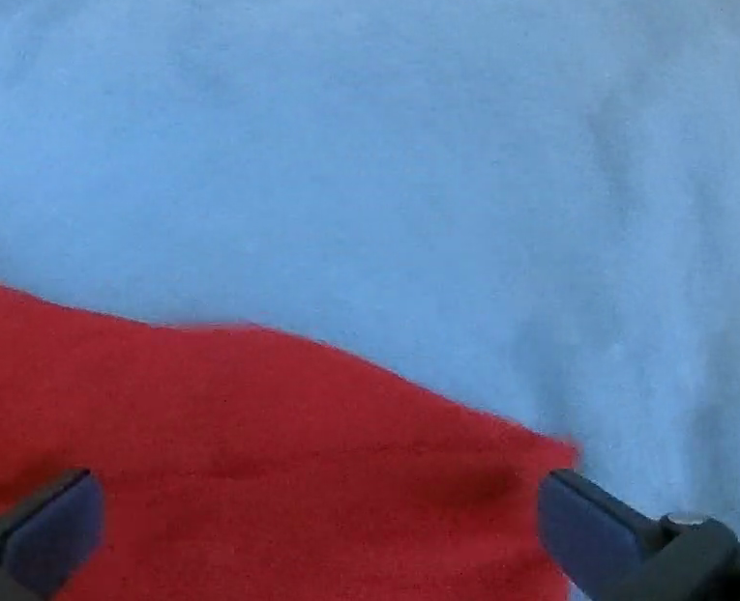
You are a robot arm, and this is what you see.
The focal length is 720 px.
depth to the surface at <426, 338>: 8.2in
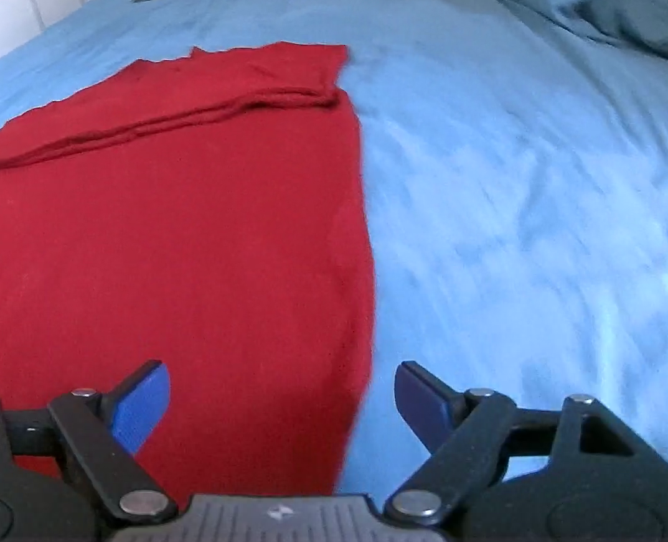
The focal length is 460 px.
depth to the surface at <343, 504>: 2.4in
